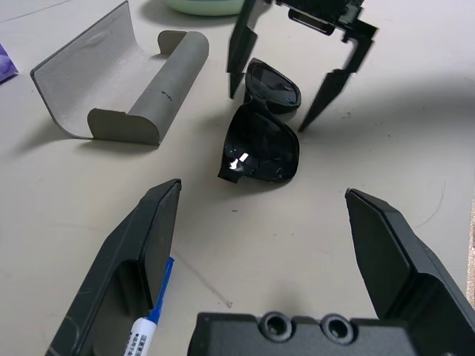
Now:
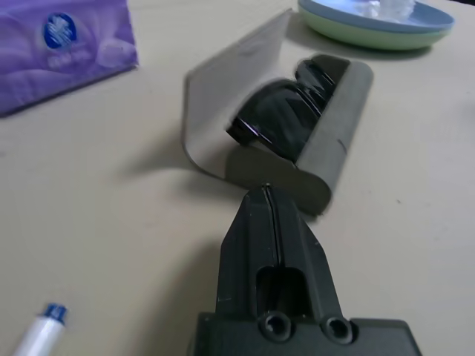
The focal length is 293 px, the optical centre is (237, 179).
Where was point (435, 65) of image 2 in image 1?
[271, 19]
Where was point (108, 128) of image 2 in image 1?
out of view
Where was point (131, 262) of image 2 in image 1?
[29, 202]
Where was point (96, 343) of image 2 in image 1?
[11, 246]
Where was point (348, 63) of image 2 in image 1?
[185, 34]
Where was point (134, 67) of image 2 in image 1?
[15, 75]
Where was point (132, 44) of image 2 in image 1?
[5, 55]
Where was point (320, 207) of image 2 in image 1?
[157, 139]
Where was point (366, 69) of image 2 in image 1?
[198, 36]
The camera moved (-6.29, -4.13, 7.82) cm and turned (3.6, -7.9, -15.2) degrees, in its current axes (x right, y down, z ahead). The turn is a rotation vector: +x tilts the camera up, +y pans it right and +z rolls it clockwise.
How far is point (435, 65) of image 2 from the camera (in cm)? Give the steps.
In image 1: (271, 19)
Lens distortion: small
With the camera's turn undone = (271, 19) rotated by (-3.6, 7.9, 15.2) degrees = (350, 57)
Parallax in x = 350 − 435 = -85 px
Pixels from centre = 350 − 237 = 113 px
Depth = (focal length × move right − pixels from centre × move ahead) ÷ parallax = (293 × (-6.29) − 113 × 7.82) ÷ (-85) = (-1842.97 − 883.66) ÷ (-85) = -2726.63 ÷ (-85) = 32.1 cm
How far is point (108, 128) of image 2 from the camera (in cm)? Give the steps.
In image 1: out of view, so can't triangulate
Depth by eye ≈ 19.5 cm
